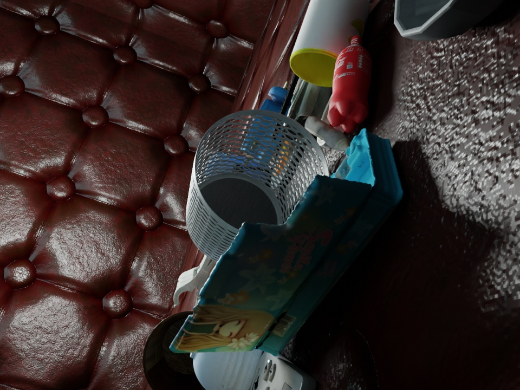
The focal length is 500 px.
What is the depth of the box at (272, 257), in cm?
43.7
